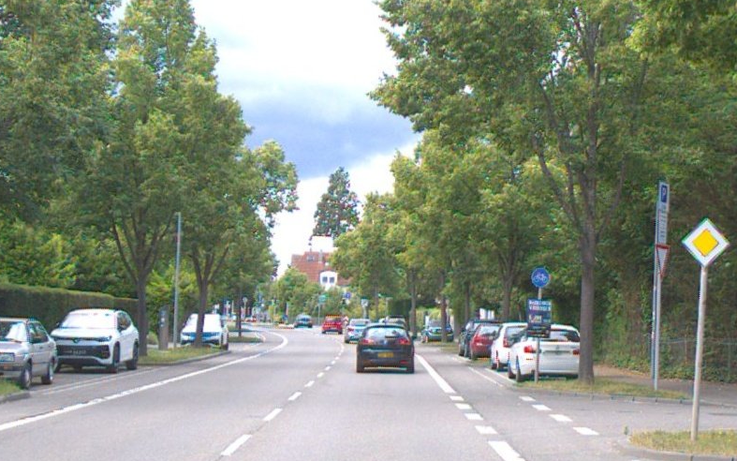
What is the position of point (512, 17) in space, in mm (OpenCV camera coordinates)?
(2864, -4009, 30088)

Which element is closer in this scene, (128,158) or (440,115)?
(440,115)

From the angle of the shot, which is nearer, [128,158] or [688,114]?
[688,114]

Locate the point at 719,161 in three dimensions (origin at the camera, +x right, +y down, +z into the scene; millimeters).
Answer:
(7919, -1483, 33940)

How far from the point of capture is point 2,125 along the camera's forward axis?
29.0m

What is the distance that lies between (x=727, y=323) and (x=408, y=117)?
11.5 m

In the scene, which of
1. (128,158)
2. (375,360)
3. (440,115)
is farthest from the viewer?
(128,158)

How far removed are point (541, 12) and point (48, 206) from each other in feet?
53.8

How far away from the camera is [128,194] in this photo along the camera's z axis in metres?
47.7

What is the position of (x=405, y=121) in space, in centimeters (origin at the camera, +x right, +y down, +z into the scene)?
(88, -242, 3545)

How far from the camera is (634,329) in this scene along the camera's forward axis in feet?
150

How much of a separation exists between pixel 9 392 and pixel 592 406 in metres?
10.7

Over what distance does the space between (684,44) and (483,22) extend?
32.5ft

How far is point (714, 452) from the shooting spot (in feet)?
55.7

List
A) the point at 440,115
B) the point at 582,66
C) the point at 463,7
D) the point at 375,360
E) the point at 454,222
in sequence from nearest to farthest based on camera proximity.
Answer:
the point at 463,7, the point at 440,115, the point at 582,66, the point at 375,360, the point at 454,222

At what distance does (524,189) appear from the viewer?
5332 cm

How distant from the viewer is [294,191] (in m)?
64.8

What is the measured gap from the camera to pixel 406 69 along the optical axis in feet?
108

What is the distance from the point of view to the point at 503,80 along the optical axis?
109ft

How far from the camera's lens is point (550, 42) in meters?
30.2

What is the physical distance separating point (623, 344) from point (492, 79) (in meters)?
19.3

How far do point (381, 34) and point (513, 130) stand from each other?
3681 millimetres

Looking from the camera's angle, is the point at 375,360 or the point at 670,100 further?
the point at 375,360
